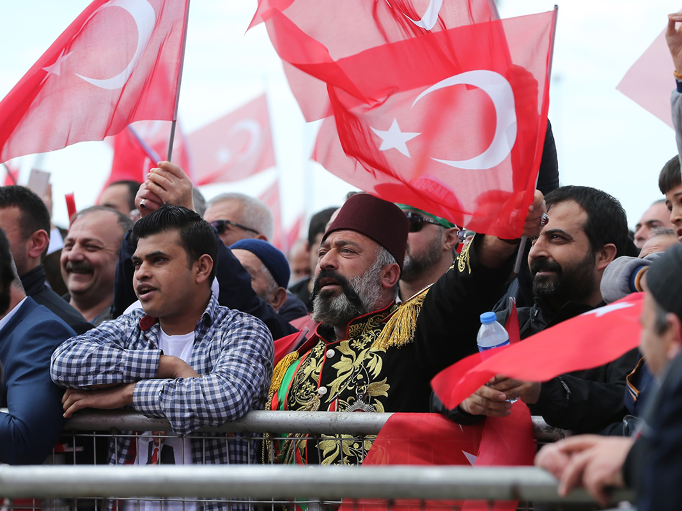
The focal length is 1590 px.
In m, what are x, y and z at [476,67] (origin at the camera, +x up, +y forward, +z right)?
(0.84, 7.12, 0.61)

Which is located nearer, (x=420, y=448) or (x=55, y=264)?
(x=420, y=448)

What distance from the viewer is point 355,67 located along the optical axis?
738 centimetres

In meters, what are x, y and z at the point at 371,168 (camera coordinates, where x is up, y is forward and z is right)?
(0.40, 7.36, 0.14)

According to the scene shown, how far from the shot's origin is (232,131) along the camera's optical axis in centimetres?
2757

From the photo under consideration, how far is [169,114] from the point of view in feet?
28.1

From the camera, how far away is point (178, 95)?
8.50 meters

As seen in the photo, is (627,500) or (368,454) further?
(368,454)

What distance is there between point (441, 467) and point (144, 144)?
12216mm

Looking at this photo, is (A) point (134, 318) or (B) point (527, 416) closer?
(B) point (527, 416)

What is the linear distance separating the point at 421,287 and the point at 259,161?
54.6 ft

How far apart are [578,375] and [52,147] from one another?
3.12 meters

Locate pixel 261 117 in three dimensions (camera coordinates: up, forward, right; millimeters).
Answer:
(2395, 27480, -1372)

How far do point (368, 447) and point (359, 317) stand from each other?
1559 millimetres

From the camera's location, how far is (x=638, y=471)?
340 centimetres

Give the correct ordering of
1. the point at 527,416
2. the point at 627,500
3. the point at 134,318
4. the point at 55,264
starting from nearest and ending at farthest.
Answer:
the point at 627,500, the point at 527,416, the point at 134,318, the point at 55,264

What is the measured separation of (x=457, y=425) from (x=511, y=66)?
162 cm

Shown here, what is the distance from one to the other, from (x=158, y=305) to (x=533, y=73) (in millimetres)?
2131

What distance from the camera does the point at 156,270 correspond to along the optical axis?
25.6ft

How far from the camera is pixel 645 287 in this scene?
156 inches

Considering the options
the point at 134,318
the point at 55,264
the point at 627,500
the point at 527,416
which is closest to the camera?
the point at 627,500

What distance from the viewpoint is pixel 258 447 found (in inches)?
286

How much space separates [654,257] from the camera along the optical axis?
6606mm
